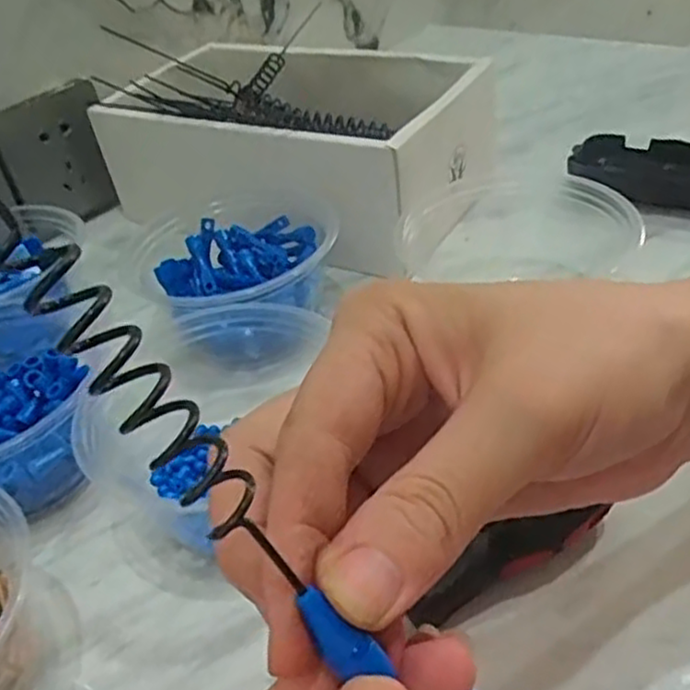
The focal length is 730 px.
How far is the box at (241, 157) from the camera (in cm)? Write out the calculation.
Opposite edges: (96, 139), (494, 160)
Physical size ≈ 27.3 cm
Apparent size = sqrt((494 - 96)^2 + (160 - 139)^2) = 399 px
Depth = focal length * physical size / apparent size = 730 * 27.3 / 399 = 49.9 cm
